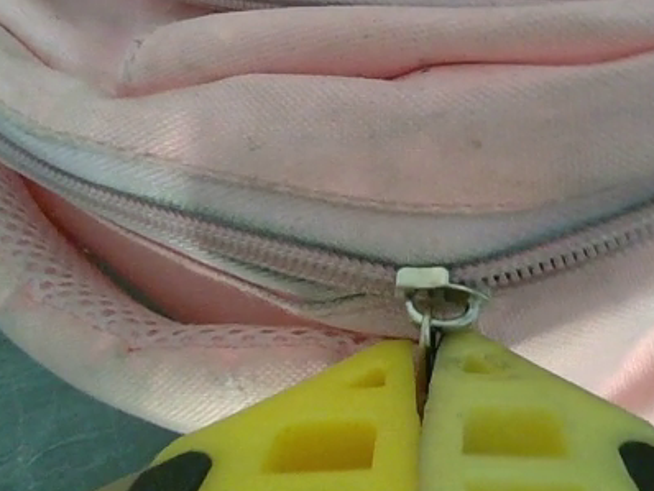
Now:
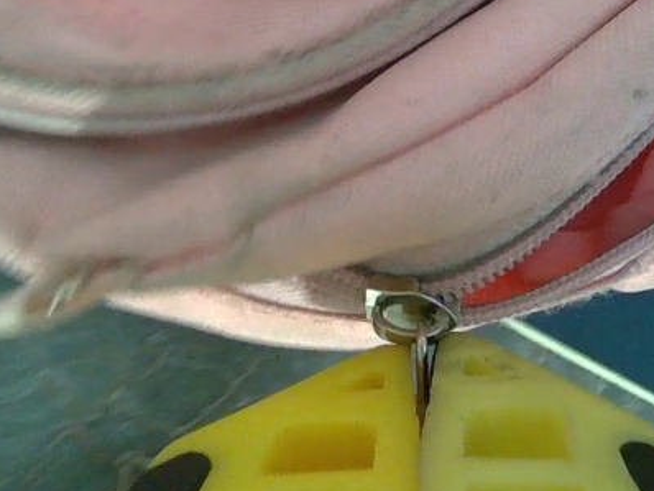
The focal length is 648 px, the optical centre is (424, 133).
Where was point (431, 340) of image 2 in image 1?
on the gripper
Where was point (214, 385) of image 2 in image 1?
hidden
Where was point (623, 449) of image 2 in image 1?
on the gripper
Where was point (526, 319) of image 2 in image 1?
out of view
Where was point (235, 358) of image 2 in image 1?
hidden
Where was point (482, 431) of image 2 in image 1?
on the gripper
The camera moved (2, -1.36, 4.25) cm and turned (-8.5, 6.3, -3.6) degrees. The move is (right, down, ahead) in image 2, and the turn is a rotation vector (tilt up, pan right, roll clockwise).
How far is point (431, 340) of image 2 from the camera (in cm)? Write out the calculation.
In image 1: it moves with the camera, so can't triangulate
Depth by eye ≈ 8.8 cm
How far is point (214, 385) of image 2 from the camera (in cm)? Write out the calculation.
In image 1: hidden, so can't triangulate
Depth by eye ≈ 16.7 cm
